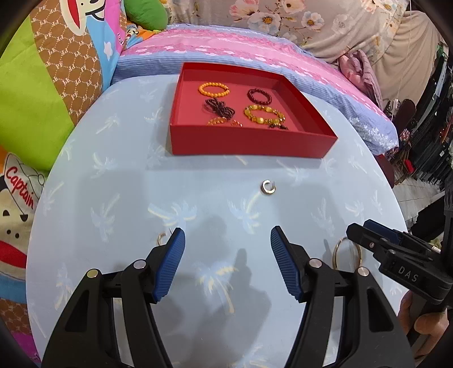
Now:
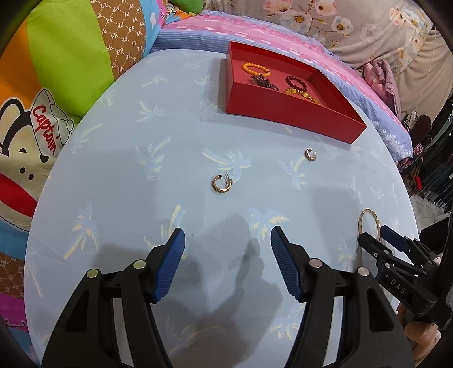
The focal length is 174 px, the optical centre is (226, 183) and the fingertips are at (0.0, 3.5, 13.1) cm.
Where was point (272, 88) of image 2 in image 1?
[227, 111]
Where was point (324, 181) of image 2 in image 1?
[283, 215]
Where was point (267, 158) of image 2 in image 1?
[215, 203]
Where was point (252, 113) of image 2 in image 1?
[200, 151]
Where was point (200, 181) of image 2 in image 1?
[146, 239]
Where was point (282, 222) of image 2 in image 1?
[230, 272]
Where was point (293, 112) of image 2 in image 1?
[247, 142]
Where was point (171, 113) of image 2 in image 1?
[120, 166]
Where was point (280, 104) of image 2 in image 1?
[227, 138]
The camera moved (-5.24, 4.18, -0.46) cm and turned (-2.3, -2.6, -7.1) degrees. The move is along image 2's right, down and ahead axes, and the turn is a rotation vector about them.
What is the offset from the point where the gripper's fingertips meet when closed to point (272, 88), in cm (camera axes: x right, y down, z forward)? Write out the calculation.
Same point in image 1: (227, 111)
Lens distortion: too large to triangulate
Depth ≈ 26.9 cm
Right of the camera ≈ 8.2 cm
Down from the camera ≈ -17.0 cm
Offset = (right, down, depth) − fingertips = (8.2, -17.0, 26.9) − (0.0, 3.5, 13.1) = (8.2, -20.5, 13.8) cm
Would closing now pinch that exact spot? no
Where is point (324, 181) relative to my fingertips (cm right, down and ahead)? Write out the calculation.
Same point in image 1: (283, 215)
Lens distortion: too large to triangulate
Depth ≈ 19.7 cm
Right of the camera ≈ 12.4 cm
Down from the camera ≈ -0.4 cm
Offset = (right, down, depth) − fingertips = (12.4, -0.4, 19.7) − (0.0, 3.5, 13.1) = (12.4, -3.9, 6.6) cm
Would closing now pinch that exact spot? no
